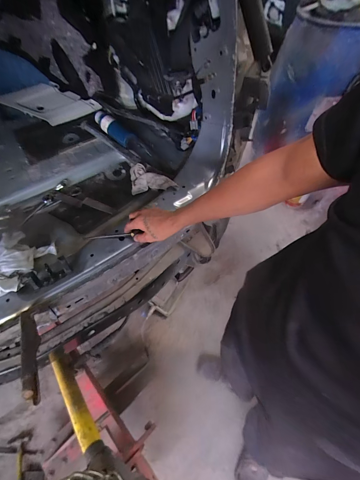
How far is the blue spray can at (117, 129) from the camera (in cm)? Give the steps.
Edge pixels: (94, 114), (129, 143)
True size ≈ 17.7 cm
Apparent size = √((129 - 94)² + (143 - 114)²) = 45 px
Focal length ≈ 240 px
Distance = focal length × true size / apparent size = 240 × 17.7 / 45 = 94.4 cm
